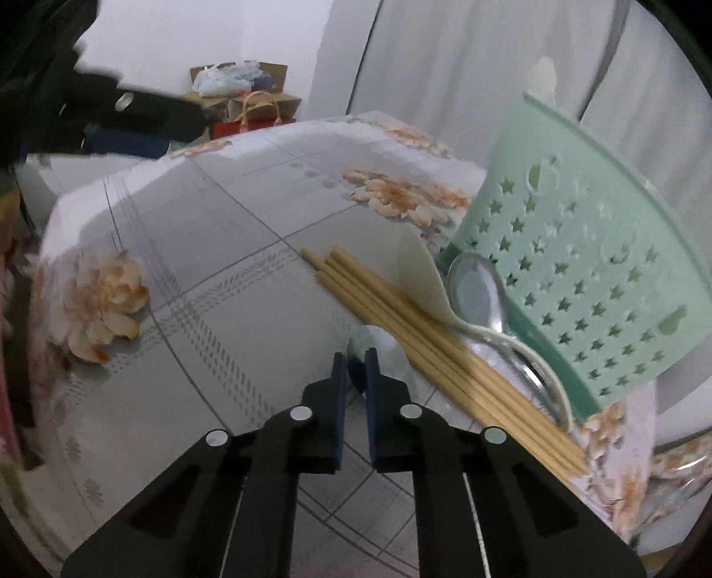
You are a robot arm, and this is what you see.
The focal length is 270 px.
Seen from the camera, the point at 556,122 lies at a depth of 9.7 cm.
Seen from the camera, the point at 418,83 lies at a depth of 92.9 cm.
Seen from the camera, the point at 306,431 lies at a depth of 7.1 cm.
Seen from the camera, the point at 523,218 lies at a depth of 14.2 cm.
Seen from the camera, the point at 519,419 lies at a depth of 13.1 cm.
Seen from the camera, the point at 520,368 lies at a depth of 16.1 cm.
